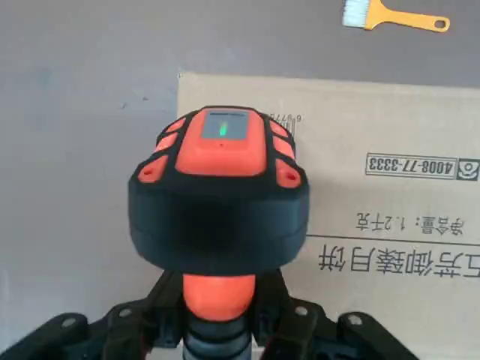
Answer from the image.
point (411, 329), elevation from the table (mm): 232
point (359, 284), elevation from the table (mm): 232
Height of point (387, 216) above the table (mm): 231
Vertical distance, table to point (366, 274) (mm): 232
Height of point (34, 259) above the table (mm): 0
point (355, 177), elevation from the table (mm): 230
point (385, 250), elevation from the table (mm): 232
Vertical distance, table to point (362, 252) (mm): 231
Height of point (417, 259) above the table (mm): 232
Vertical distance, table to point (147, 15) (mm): 0
